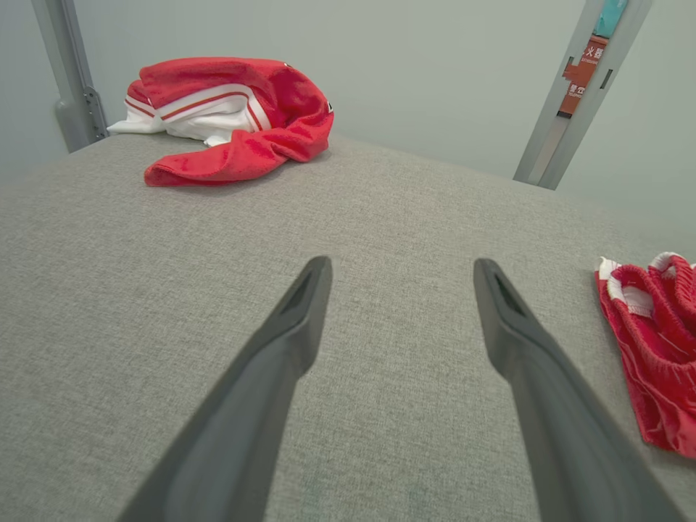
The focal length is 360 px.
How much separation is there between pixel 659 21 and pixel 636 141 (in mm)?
207

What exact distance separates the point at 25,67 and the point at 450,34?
0.75m

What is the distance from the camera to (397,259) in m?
0.27

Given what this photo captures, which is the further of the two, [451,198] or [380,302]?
[451,198]

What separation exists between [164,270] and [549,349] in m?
0.24

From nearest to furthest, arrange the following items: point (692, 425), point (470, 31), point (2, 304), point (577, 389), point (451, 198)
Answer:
point (577, 389) → point (692, 425) → point (2, 304) → point (451, 198) → point (470, 31)

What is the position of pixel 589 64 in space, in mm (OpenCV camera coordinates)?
(433, -355, 568)

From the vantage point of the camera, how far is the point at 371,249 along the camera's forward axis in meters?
0.28

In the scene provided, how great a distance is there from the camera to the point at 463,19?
0.58 meters

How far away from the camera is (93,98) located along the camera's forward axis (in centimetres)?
80.1

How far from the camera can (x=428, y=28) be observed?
0.60 metres

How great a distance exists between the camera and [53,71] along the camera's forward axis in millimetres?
691

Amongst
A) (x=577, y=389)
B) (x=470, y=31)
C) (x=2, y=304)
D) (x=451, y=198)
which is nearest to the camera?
(x=577, y=389)

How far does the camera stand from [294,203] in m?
0.31

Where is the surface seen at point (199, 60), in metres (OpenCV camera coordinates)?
(-0.146, -0.197, 0.354)

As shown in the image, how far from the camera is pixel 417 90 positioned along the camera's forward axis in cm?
66.9

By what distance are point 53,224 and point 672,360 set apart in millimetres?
423

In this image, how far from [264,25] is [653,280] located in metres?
0.74

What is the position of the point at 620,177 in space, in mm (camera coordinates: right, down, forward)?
(566, -173, 659)

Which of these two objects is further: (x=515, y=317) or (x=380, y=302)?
(x=380, y=302)

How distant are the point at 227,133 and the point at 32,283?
218mm

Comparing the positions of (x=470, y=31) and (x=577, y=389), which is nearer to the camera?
(x=577, y=389)

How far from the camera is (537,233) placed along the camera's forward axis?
319 millimetres
